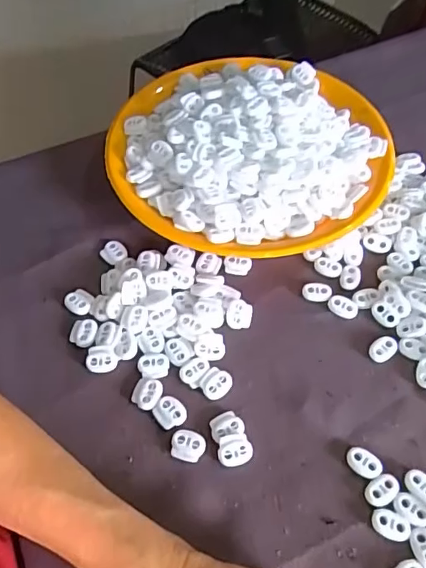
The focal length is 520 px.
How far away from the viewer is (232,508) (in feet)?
1.054

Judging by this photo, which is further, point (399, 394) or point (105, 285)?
point (105, 285)

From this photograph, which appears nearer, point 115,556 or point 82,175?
point 115,556

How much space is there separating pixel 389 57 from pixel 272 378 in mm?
416

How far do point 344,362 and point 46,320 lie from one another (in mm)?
227

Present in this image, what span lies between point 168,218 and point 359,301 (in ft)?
0.536

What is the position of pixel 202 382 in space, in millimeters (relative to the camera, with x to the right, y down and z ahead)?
(-8, 69, 363)

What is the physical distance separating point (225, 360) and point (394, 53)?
16.84 inches

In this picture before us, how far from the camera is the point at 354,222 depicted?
40.6cm

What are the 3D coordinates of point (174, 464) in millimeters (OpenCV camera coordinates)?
(-25, 116, 335)

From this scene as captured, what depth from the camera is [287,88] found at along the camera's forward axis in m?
0.458

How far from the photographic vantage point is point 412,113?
21.28 inches

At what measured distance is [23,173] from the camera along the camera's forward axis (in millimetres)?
484

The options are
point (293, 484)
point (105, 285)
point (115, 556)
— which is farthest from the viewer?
point (105, 285)

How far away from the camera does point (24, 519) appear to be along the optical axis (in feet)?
0.866

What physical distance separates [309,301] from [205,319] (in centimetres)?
8.4

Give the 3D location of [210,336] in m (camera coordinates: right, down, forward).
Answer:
(-0.002, 0.038, 0.379)

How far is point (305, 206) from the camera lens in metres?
0.409

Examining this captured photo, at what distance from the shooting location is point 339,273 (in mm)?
416

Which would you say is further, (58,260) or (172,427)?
(58,260)

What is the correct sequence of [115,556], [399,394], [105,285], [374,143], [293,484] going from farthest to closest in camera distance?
[374,143]
[105,285]
[399,394]
[293,484]
[115,556]

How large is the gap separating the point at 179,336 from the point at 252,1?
801mm

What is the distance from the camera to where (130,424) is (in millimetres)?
351
